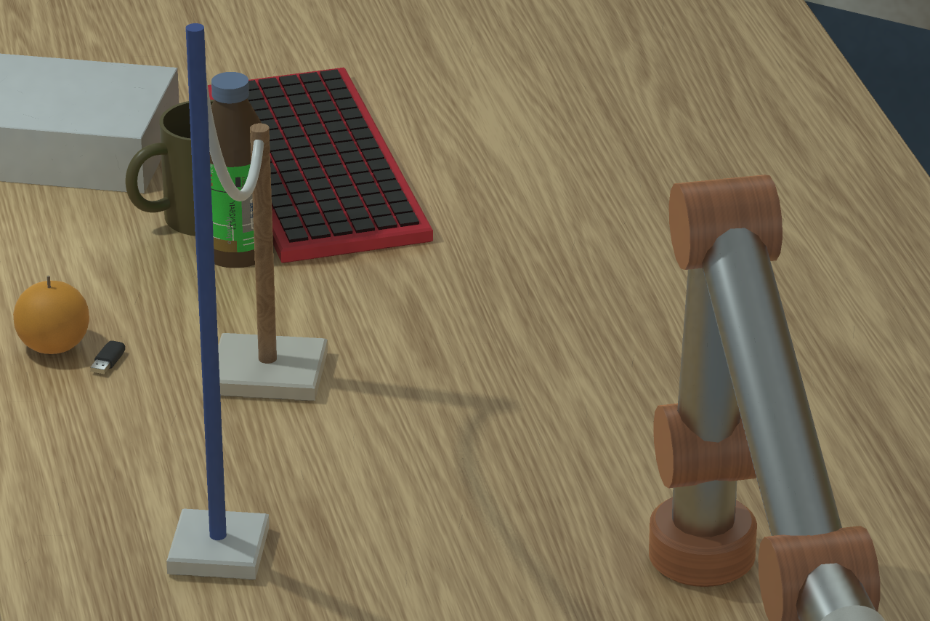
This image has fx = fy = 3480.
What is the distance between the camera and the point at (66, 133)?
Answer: 2.95 meters
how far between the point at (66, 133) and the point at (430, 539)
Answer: 0.61 meters
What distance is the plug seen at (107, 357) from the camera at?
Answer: 2.73 meters
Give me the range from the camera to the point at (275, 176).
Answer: 2.96 meters
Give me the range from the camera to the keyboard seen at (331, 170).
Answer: 2.97 meters
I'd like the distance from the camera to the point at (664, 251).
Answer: 2.89 meters
